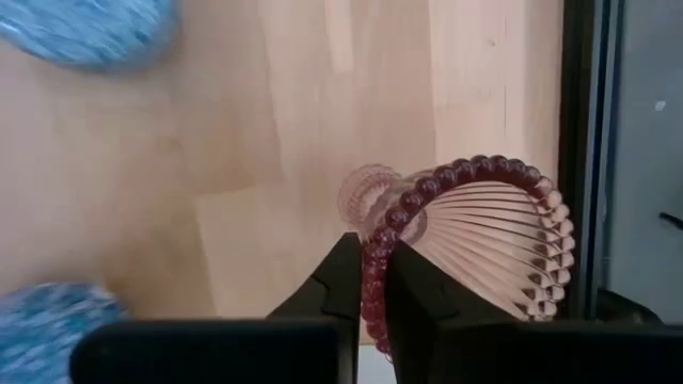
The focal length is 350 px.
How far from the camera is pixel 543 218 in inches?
4.59

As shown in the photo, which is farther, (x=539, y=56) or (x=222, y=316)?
(x=539, y=56)

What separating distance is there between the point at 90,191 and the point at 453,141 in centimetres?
19.7

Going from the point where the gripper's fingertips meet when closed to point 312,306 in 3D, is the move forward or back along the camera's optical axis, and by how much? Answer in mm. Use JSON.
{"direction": "back", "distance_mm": 47}

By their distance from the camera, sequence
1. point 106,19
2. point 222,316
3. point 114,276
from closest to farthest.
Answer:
point 106,19
point 114,276
point 222,316

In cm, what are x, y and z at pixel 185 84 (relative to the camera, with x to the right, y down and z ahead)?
(-7.4, -5.0, 16.4)

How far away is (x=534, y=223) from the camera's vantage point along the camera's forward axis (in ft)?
0.39

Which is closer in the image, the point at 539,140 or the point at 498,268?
the point at 498,268

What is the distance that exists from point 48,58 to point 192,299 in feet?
0.41

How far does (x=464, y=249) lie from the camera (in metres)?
0.13

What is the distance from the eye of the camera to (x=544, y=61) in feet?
0.74

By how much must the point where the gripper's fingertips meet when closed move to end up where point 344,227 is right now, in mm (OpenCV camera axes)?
(-8, 3, 96)

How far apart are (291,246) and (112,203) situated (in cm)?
9.1

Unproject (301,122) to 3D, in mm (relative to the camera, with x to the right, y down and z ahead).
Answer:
(-21, -36, 185)

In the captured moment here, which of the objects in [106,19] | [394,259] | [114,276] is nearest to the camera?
[394,259]

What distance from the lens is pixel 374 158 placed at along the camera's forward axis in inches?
7.91

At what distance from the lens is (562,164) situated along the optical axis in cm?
24.8

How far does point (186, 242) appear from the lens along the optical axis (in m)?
0.18

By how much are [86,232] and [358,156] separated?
14.0 centimetres

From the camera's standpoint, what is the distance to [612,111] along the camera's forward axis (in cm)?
23.6

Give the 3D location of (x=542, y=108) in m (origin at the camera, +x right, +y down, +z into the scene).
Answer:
(0.137, -0.056, 0.233)

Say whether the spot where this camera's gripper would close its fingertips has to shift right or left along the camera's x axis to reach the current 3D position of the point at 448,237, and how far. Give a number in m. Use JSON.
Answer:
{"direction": "right", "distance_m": 0.031}

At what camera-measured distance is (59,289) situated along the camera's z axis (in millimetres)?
152

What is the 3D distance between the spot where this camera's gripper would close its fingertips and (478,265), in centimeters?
4.7

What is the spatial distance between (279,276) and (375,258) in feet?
0.40

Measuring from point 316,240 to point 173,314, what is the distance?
85 mm

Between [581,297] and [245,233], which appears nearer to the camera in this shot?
[245,233]
